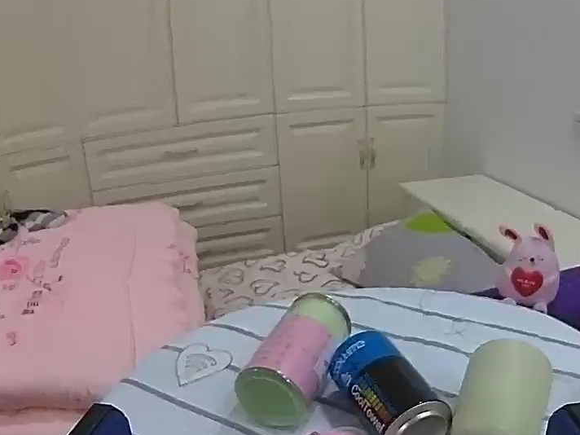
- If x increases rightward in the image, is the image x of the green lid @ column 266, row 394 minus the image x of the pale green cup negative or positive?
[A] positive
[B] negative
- B
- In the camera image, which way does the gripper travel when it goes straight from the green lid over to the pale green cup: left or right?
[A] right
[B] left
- A
